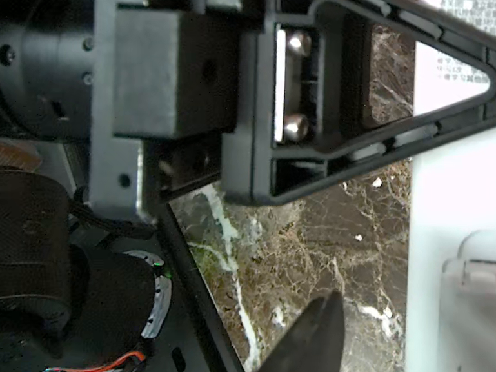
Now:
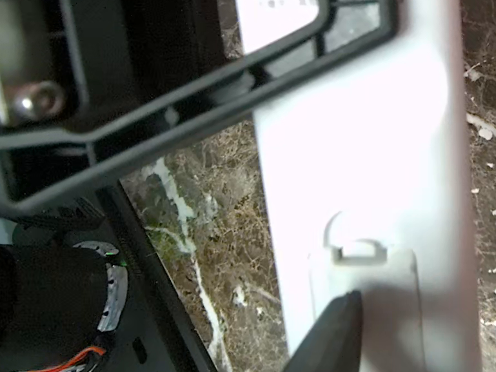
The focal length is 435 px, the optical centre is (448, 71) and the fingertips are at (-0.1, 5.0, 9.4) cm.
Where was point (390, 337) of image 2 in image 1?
out of view
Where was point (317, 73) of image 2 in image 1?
[481, 130]
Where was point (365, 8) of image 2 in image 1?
out of view
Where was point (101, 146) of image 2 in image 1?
[331, 164]
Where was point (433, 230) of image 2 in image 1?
out of view
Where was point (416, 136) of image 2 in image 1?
out of view
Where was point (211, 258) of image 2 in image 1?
[253, 278]
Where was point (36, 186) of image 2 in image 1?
[285, 187]
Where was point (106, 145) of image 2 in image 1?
[334, 163]
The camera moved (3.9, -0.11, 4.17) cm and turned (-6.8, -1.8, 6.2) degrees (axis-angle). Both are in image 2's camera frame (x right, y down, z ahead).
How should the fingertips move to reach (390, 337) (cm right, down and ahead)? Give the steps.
In image 1: out of view, so can't triangulate
Depth by eye: about 9.7 cm
Right of the camera: about -1.3 cm
Down from the camera: about 5.6 cm
Offset = (right, down, depth) - fingertips = (-1.3, 5.6, 9.7) - (-0.1, 5.0, 9.4) = (-1.2, 0.6, 0.3) cm
Between the fingers? yes
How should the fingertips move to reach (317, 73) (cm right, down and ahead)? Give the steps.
In image 1: (481, 130)
Lens distortion: small
With the camera's turn undone = (481, 130) rotated by (6.8, 1.8, -6.2) degrees = (498, 74)
Disparity in x = 498 - 317 = 181 px
Pixels from centre = 498 - 448 = 50 px
Depth = (focal length * move right - pixels from centre * move ahead) / disparity = (435 * 3.9 - 50 * 4.17) / 181 = (1696.5 - 208.5) / 181 = 1488 / 181 = 8.2 cm
Right of the camera = (x - centre x) * depth / focal length = (317 - 448) * 8.2 / 435 = -2.5 cm
Down from the camera = (y - centre y) * depth / focal length = (73 - 71) * 8.2 / 435 = 0.0 cm
Offset = (right, down, depth) - fingertips = (-2.5, 0.0, 8.2) - (-0.1, 5.0, 9.4) = (-2.4, -5.0, -1.2) cm
Between the fingers? no
